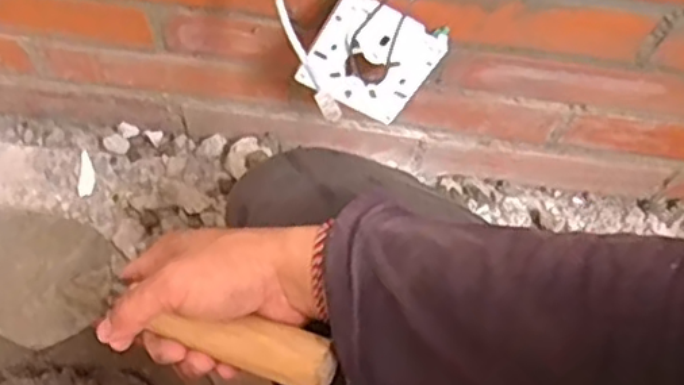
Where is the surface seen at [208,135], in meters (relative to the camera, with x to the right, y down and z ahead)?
(-0.136, -0.058, 0.793)

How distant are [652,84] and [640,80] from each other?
12 millimetres

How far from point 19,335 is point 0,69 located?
355 mm

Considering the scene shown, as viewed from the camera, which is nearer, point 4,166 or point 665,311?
point 665,311

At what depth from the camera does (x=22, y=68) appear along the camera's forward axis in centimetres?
73.4

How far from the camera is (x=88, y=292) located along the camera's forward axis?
50.1 centimetres

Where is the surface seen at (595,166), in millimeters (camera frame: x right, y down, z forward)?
(246, -25, 774)

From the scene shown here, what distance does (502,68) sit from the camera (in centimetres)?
65.1

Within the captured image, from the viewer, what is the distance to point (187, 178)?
0.771 meters

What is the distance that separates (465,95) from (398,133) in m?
0.086

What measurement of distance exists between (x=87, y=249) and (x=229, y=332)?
148 millimetres

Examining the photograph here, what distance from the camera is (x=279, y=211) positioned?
492 millimetres

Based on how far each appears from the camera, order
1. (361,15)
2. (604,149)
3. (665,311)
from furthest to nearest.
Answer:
(604,149), (361,15), (665,311)

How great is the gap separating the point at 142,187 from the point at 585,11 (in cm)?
43.6

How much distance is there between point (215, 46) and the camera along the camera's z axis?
2.173 feet

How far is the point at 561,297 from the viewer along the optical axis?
1.175 feet

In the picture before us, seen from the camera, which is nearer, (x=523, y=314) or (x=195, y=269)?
(x=523, y=314)

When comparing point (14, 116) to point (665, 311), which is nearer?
point (665, 311)

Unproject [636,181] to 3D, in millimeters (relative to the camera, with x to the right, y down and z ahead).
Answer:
(290, -10, 787)

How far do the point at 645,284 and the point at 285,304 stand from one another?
0.181 m

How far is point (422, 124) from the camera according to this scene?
73.3cm

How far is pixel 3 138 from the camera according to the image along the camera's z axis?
79.1 centimetres

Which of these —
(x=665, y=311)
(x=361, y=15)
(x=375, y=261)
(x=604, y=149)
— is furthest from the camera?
(x=604, y=149)
